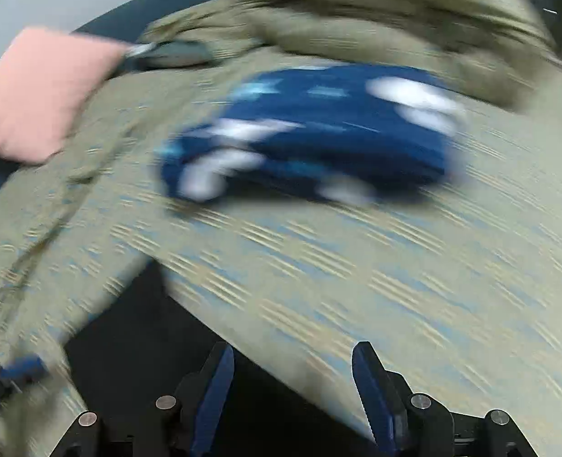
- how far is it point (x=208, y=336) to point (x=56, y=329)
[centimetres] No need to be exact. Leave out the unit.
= 19
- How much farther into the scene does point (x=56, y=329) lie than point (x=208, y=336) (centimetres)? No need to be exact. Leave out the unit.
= 3
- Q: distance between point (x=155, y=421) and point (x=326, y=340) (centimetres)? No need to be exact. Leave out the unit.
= 12
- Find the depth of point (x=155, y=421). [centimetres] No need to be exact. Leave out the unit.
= 6
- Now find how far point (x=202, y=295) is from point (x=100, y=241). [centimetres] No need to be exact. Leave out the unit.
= 15
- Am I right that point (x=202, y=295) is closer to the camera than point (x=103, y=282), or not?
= yep
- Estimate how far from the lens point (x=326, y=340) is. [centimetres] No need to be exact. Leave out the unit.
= 16
